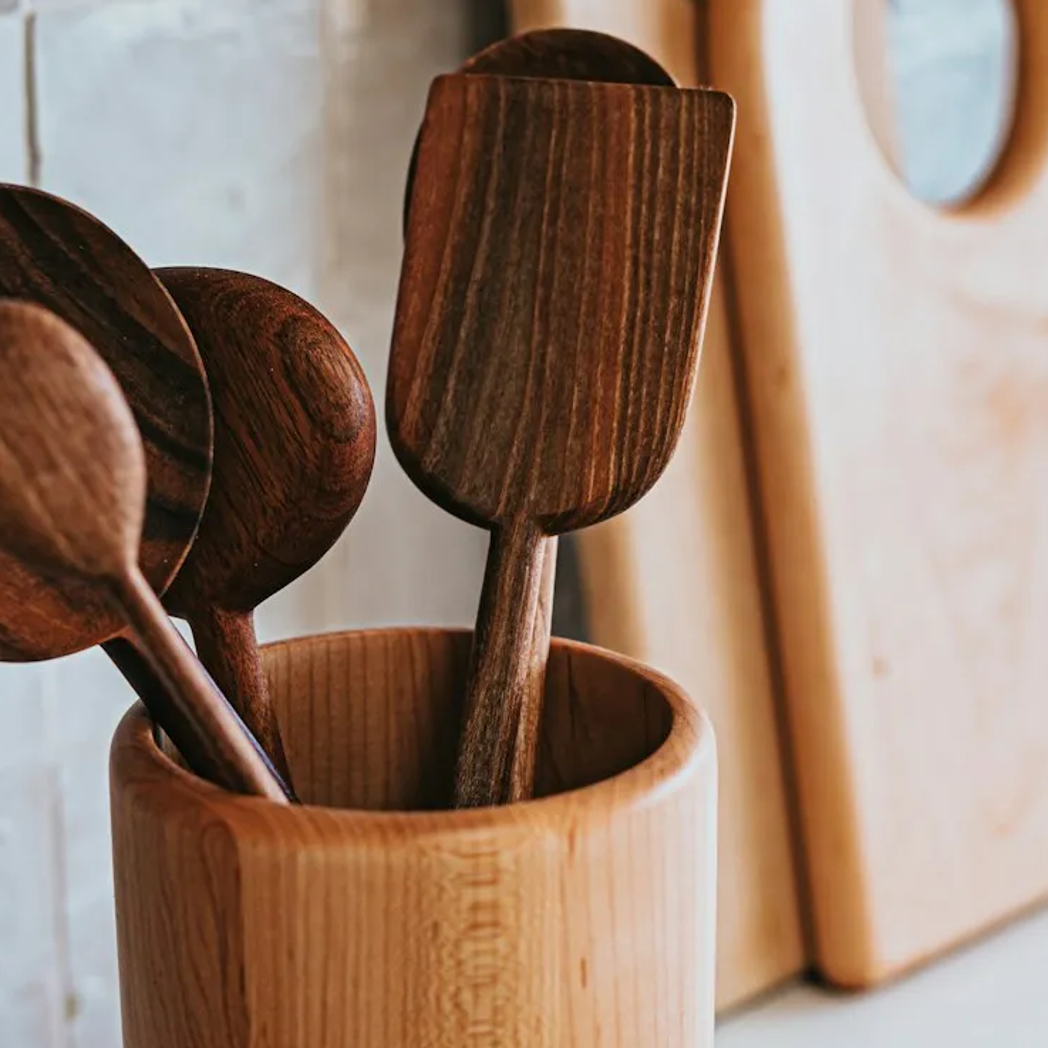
Q1. distance from the dark wooden spatula near (546, 336) to the light wooden spoon near (64, 492) (cm)? No need to be exact.
A1. 11

Q2. What distance is the second wooden spoon near (268, 465) from the camera at (cm)? No need to be exact.
A2. 75

Q3. Distance between the second wooden spoon near (268, 465) and the point at (633, 613) please
Report lengths in cm. No need to be exact.
A3. 25

Q4. The light wooden spoon near (64, 492) is how far from the camera (cm)? No need to be exact.
A4. 67

Q5. Where along the depth axis is the dark brown wood utensil near (555, 67), counting from the camera (cm)? No need to be exact.
A5. 77

Q6. Depth of the dark wooden spatula near (546, 336) from the viewer (cm)? No need to be exact.
A6. 73

Q7. Okay, the point at (1041, 626) versus the point at (512, 440): which one's closer to the camera?
A7. point at (512, 440)

Q8. Depth estimate for the point at (633, 613), please. Report lengths in cm. No need to be exact.
A8. 98

